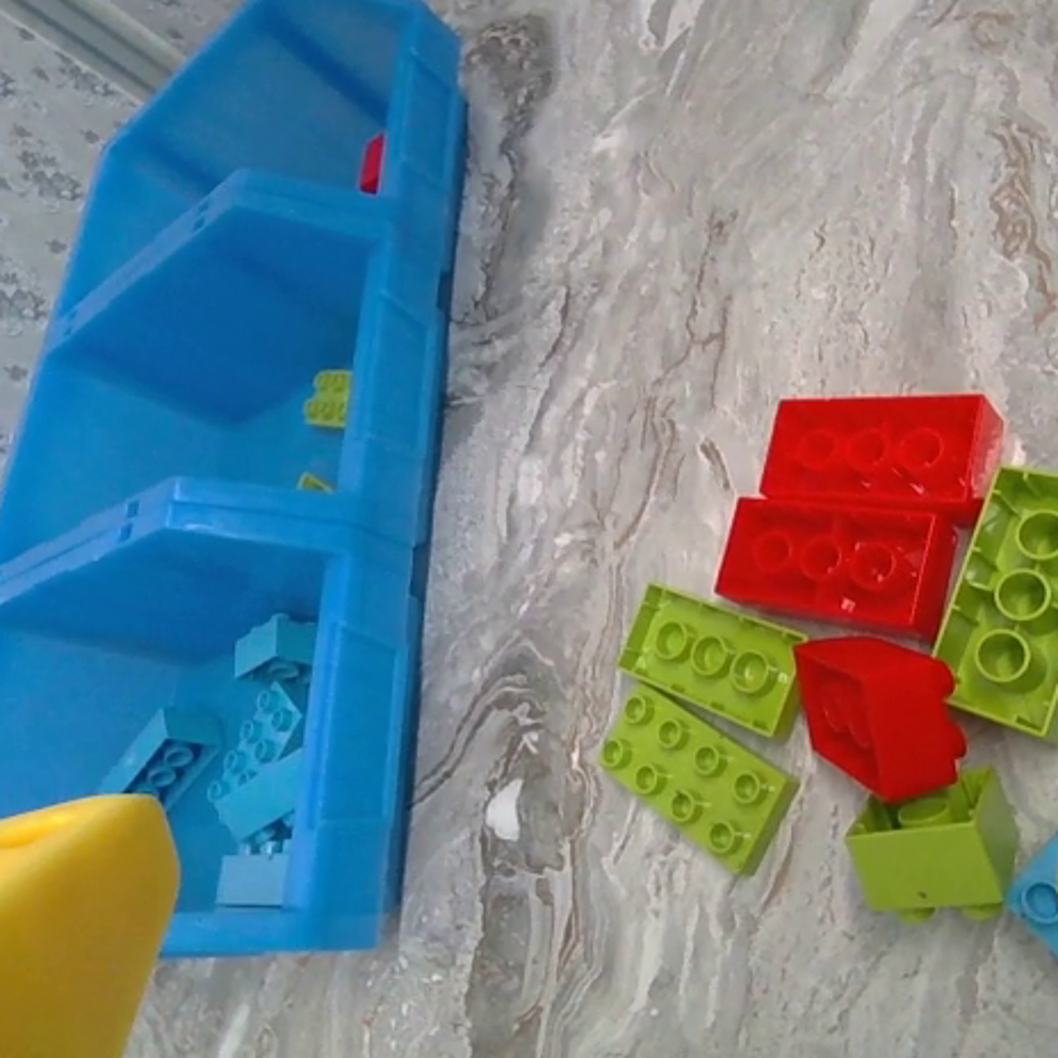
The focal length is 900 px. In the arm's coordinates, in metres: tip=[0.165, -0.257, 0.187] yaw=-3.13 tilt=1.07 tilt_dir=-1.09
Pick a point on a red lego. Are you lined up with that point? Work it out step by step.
Red lego: at (876, 452)
Spot straight below the gripper: (1046, 896)
Error right in the image ~ -0.023 m
Error up in the image ~ 0.119 m
Image right, in the arm's axes = (cos(yaw), sin(yaw)) = (cos(-3.13), sin(-3.13)) = (-1.000, -0.012)
Image up, in the arm's axes = (-sin(yaw), cos(yaw)) = (0.012, -1.000)
Move = error right * image right + error up * image up = -0.023 * (-1.000, -0.012) + 0.119 * (0.012, -1.000) = (0.024, -0.119) m
Goal = tip + move = (0.165, -0.257) + (0.024, -0.119) = (0.189, -0.376) m
Distance to move = sqrt(0.024**2 + (-0.119)**2) = 0.121 m
Lined up (within 0.02 m)? 0.121 >= 0.02, so no
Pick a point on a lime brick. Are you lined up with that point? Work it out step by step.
Lime brick: at (705, 653)
Spot straight below the gripper: (1046, 896)
Error right in the image ~ -0.092 m
Error up in the image ~ 0.076 m
Image right, in the arm's axes = (cos(yaw), sin(yaw)) = (cos(-3.13), sin(-3.13)) = (-1.000, -0.012)
Image up, in the arm's axes = (-sin(yaw), cos(yaw)) = (0.012, -1.000)
Move = error right * image right + error up * image up = -0.092 * (-1.000, -0.012) + 0.076 * (0.012, -1.000) = (0.093, -0.075) m
Goal = tip + move = (0.165, -0.257) + (0.093, -0.075) = (0.258, -0.332) m
Distance to move = sqrt(0.093**2 + (-0.075)**2) = 0.119 m
Lined up (within 0.02 m)? 0.119 >= 0.02, so no
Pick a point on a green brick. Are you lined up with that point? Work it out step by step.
Green brick: at (719, 794)
Spot straight below the gripper: (1046, 896)
Error right in the image ~ -0.090 m
Error up in the image ~ 0.031 m
Image right, in the arm's axes = (cos(yaw), sin(yaw)) = (cos(-3.13), sin(-3.13)) = (-1.000, -0.012)
Image up, in the arm's axes = (-sin(yaw), cos(yaw)) = (0.012, -1.000)
Move = error right * image right + error up * image up = -0.090 * (-1.000, -0.012) + 0.031 * (0.012, -1.000) = (0.090, -0.030) m
Goal = tip + move = (0.165, -0.257) + (0.090, -0.030) = (0.255, -0.287) m
Distance to move = sqrt(0.090**2 + (-0.030)**2) = 0.095 m
Lined up (within 0.02 m)? 0.095 >= 0.02, so no
